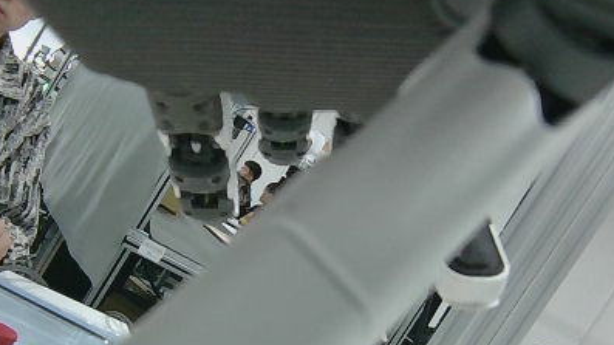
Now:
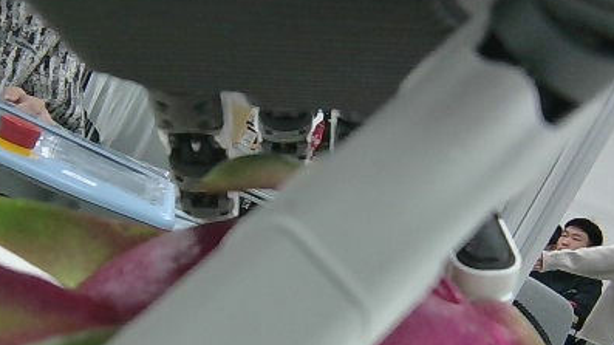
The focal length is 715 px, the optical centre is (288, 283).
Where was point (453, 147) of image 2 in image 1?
moved
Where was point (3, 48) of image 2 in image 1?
out of view
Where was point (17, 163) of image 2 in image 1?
out of view
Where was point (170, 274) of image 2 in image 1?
out of view
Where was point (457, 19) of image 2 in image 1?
on the gripper
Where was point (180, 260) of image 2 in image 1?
out of view
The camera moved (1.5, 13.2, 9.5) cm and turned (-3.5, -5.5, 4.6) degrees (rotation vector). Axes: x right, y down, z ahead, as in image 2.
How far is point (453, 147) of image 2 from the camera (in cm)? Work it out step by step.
Same point in image 1: it moved, so can't triangulate
Depth ~ 6.9 cm
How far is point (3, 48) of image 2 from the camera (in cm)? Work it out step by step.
Same point in image 1: out of view, so can't triangulate
Depth ~ 126.3 cm
